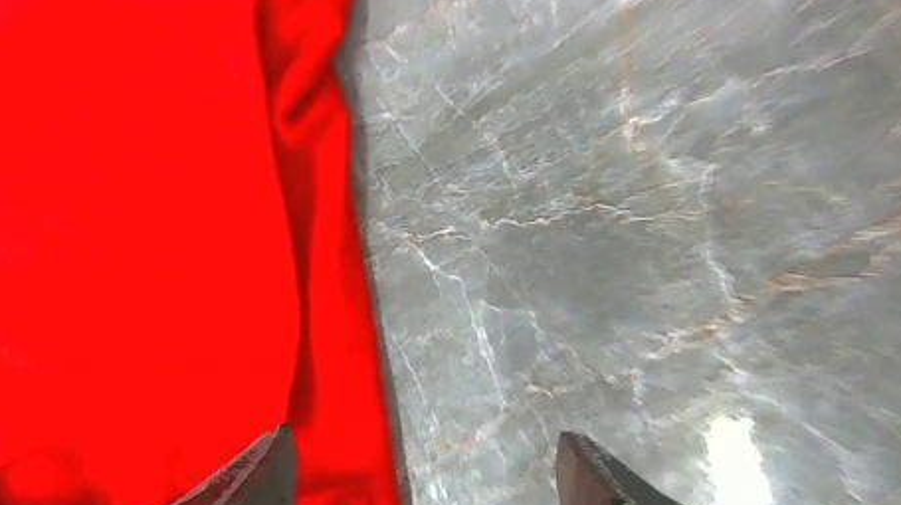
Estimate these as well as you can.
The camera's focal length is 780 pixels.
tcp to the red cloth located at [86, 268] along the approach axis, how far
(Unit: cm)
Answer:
9.8 cm.
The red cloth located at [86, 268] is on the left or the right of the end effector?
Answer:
Left.
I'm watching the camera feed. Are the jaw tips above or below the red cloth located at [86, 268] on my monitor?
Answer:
Below.
